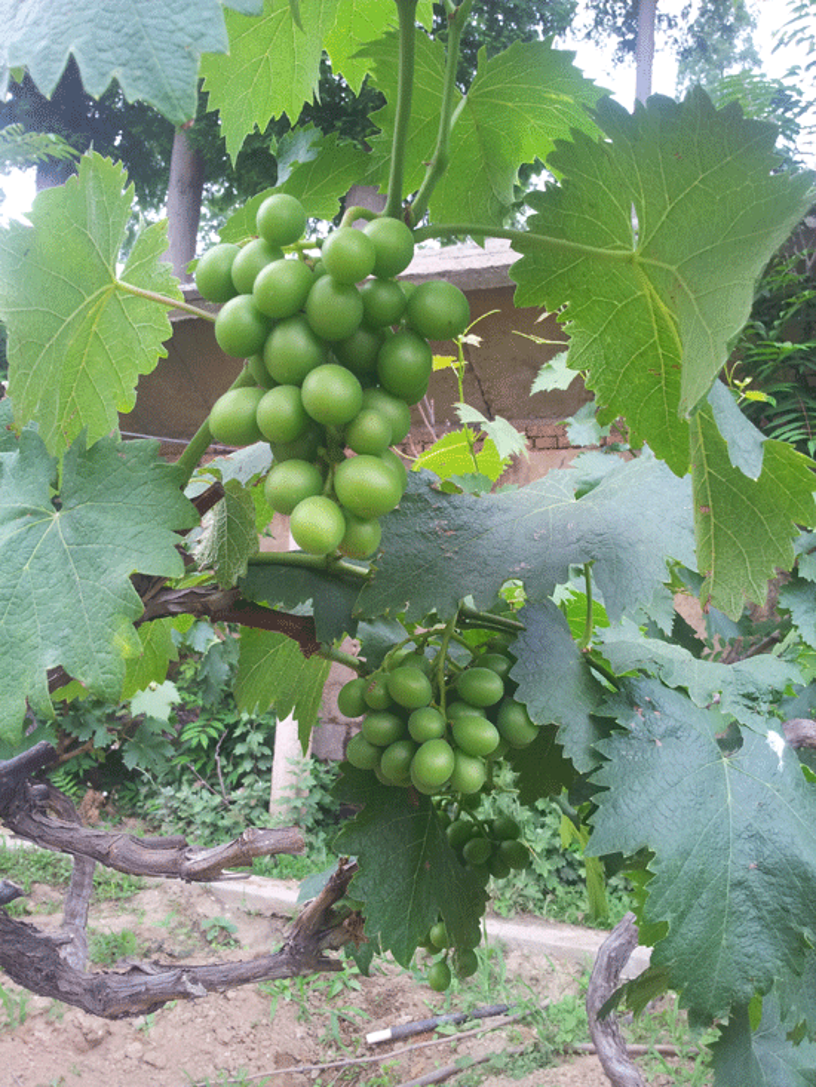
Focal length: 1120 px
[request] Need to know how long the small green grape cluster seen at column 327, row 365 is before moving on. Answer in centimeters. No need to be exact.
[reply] 11 cm
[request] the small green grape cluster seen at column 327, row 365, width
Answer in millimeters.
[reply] 78 mm
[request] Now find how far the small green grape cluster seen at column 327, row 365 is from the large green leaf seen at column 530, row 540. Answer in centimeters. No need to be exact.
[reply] 14 cm
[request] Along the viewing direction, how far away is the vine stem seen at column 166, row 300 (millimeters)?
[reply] 396 mm
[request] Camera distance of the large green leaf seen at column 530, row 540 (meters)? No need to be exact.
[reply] 0.44 m
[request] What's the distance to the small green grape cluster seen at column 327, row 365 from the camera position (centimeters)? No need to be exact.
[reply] 34 cm
